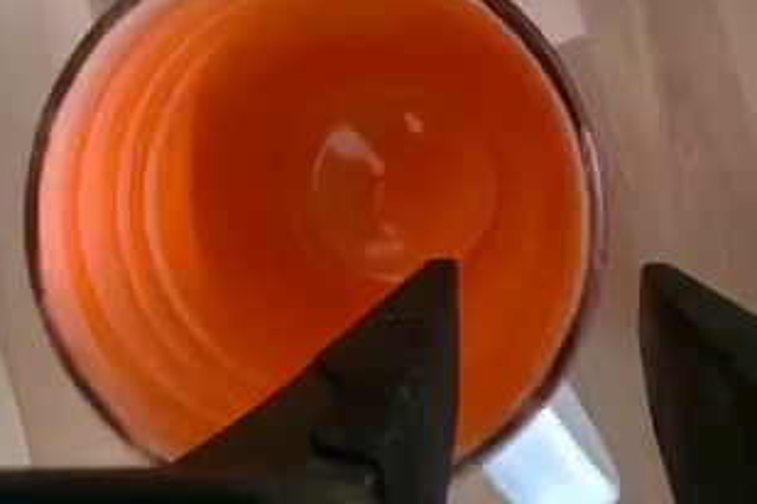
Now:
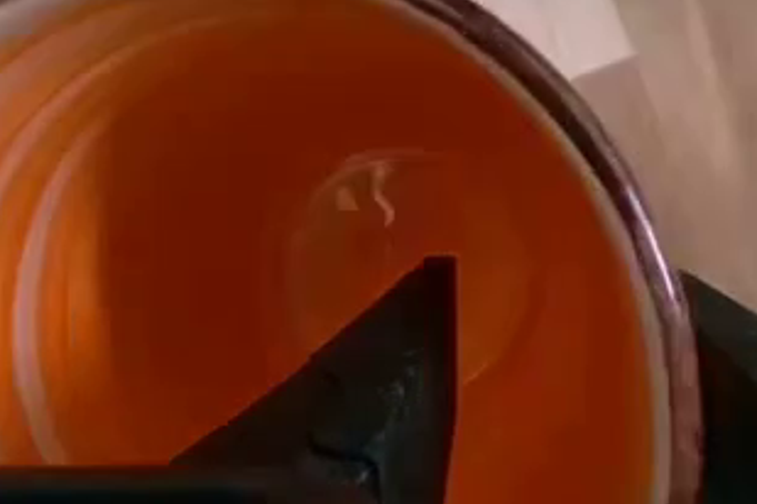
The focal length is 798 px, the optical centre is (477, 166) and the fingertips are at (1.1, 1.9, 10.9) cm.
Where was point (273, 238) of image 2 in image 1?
[302, 156]
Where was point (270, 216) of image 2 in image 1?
[303, 139]
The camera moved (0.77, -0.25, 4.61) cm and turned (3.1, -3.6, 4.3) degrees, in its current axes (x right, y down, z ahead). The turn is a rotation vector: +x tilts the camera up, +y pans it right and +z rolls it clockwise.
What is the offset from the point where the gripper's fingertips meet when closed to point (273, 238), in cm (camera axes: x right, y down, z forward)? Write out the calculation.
In image 1: (302, 156)
Lens distortion: small
Without the rotation = (302, 156) rotated by (-3.1, 3.6, -4.3) degrees = (355, 210)
Disparity in x = 355 - 273 = 82 px
Pixels from centre = 355 - 477 = -122 px
Depth = (focal length * move right - pixels from centre * move ahead) / disparity = (798 * 0.77 - (-122) * 4.61) / 82 = (614.46 - (-562.42)) / 82 = 1176.88 / 82 = 14.4 cm
Right of the camera = (x - centre x) * depth / focal length = (273 - 477) * 14.4 / 798 = -3.7 cm
Down from the camera = (y - centre y) * depth / focal length = (238 - 166) * 14.4 / 798 = 1.3 cm
From the fingertips = (right, down, depth) - fingertips = (-3.7, 1.3, 14.4) - (1.1, 1.9, 10.9) = (-4.8, -0.6, 3.5) cm
Between the fingers? no
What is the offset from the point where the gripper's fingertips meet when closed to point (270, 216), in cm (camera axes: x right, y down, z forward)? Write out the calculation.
In image 1: (303, 139)
Lens distortion: small
Without the rotation = (303, 139) rotated by (-3.1, 3.6, -4.3) degrees = (355, 193)
Disparity in x = 355 - 270 = 85 px
Pixels from centre = 355 - 477 = -122 px
Depth = (focal length * move right - pixels from centre * move ahead) / disparity = (798 * 0.77 - (-122) * 4.61) / 85 = (614.46 - (-562.42)) / 85 = 1176.88 / 85 = 13.8 cm
Right of the camera = (x - centre x) * depth / focal length = (270 - 477) * 13.8 / 798 = -3.6 cm
Down from the camera = (y - centre y) * depth / focal length = (216 - 166) * 13.8 / 798 = 0.9 cm
From the fingertips = (right, down, depth) - fingertips = (-3.6, 0.9, 13.8) - (1.1, 1.9, 10.9) = (-4.7, -1.0, 2.9) cm
Between the fingers? no
